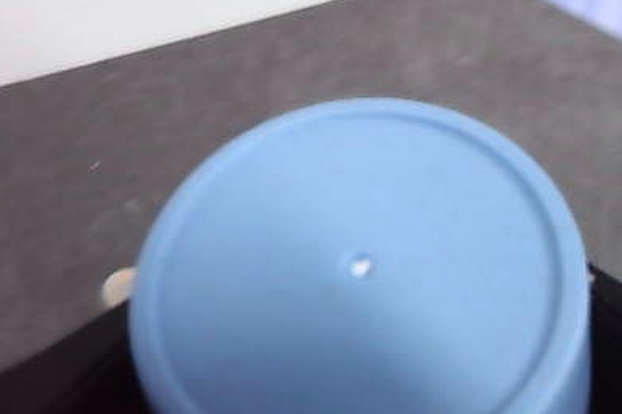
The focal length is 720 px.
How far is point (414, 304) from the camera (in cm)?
8.7
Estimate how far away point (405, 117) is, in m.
0.107
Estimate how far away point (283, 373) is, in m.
0.083
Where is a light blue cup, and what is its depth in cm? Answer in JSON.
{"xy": [360, 304], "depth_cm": 8.8}
